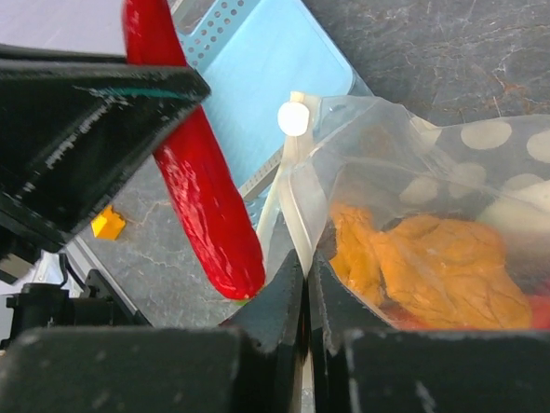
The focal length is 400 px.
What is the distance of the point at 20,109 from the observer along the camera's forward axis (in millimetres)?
138

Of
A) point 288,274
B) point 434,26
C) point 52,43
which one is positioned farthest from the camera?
point 52,43

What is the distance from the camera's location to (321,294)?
0.325ft

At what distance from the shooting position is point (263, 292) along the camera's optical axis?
0.335 feet

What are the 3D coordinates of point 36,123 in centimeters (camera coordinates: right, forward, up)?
(-7.9, 14.2, 2.8)

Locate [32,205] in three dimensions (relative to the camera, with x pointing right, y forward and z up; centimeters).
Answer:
(-8.1, 14.2, 0.0)

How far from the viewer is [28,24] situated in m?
0.678

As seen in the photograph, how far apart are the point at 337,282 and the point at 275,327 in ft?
0.112

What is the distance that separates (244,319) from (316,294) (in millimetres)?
23

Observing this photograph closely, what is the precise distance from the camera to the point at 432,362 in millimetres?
31

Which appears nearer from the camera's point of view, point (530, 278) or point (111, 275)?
point (530, 278)

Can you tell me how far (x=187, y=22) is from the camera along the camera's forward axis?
2.097ft

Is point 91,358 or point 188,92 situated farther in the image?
point 188,92

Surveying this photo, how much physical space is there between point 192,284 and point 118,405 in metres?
0.501

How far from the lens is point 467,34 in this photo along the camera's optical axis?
334 millimetres

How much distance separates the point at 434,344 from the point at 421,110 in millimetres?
353

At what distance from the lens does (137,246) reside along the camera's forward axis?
620 millimetres

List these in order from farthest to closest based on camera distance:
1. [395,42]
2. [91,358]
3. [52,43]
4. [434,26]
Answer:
[52,43]
[395,42]
[434,26]
[91,358]

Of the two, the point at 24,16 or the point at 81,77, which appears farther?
the point at 24,16

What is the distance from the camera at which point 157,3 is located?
0.149 m

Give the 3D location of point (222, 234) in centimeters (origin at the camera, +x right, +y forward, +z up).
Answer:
(-2.4, 19.1, -1.3)

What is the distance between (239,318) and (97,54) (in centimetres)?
13.7

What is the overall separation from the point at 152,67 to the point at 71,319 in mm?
505
